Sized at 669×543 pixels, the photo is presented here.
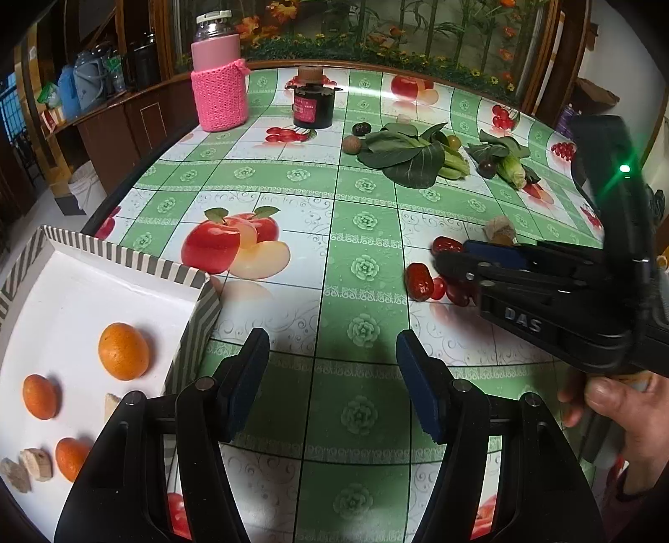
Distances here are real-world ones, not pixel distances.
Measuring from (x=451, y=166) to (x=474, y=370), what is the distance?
222mm

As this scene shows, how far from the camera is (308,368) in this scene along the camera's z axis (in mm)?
140

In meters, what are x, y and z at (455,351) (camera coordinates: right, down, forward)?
(0.080, 0.052, 0.151)

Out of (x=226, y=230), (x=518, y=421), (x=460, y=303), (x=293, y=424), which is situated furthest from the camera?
(x=226, y=230)

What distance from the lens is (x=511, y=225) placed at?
0.648 ft

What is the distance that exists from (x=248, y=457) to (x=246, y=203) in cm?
19.7

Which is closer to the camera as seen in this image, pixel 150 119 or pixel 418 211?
pixel 418 211

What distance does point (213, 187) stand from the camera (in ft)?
0.751

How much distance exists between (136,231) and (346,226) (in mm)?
197

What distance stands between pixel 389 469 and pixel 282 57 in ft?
4.184

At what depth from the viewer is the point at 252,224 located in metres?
0.201

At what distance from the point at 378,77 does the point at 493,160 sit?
10.04 inches

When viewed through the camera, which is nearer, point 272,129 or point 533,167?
point 272,129

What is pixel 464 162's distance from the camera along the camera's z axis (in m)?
0.257

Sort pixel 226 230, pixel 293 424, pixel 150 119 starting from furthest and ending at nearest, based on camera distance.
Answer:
pixel 150 119 → pixel 226 230 → pixel 293 424

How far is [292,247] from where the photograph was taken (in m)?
0.191

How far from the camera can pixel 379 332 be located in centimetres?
15.7

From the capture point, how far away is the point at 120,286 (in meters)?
0.145

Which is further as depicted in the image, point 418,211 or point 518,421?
point 418,211

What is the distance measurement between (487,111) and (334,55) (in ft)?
2.760

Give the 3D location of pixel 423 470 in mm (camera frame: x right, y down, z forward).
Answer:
(50, 110, 106)

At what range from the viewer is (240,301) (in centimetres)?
16.1

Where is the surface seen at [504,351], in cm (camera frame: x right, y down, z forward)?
(12.4, 5.8, 15.2)
